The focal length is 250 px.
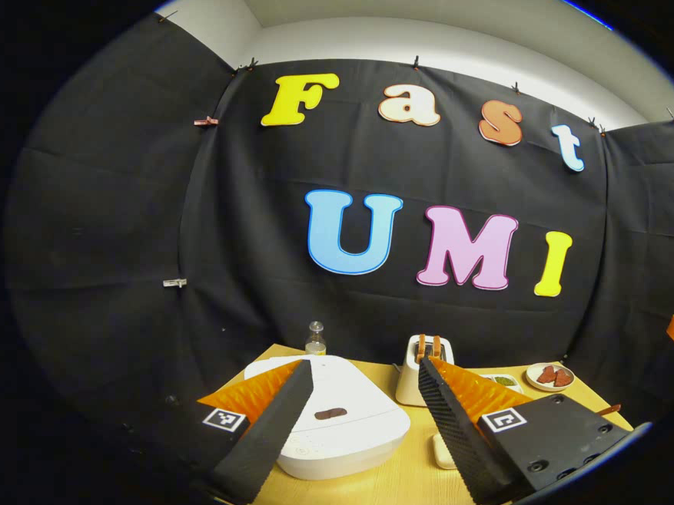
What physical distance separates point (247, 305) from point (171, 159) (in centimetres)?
69.1

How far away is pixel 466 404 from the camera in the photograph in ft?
0.243

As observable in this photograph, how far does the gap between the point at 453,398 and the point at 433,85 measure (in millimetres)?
1123

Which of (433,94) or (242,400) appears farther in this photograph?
(433,94)

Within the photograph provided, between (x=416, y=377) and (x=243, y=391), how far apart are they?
0.516 meters

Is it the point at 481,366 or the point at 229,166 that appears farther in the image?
the point at 229,166

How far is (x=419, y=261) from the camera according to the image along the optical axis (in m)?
0.755

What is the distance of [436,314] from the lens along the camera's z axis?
0.734 m

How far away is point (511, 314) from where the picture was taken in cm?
66.2

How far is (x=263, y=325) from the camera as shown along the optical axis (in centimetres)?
85.3

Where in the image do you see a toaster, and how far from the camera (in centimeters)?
(409, 384), 49.2 centimeters

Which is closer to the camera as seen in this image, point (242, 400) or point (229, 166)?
point (242, 400)

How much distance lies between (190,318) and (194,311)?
3.9 centimetres

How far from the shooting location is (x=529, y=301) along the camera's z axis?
65.4cm

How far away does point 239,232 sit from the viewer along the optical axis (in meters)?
0.832

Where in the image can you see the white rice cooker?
(338, 430)

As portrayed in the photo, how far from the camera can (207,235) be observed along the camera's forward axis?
2.793 feet

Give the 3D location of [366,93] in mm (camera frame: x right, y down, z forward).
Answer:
(97, -709, 768)

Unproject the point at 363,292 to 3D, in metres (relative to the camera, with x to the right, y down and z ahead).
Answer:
(0.083, 0.146, 0.786)

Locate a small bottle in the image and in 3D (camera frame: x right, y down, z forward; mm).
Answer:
(315, 339), at (-67, 285, 667)
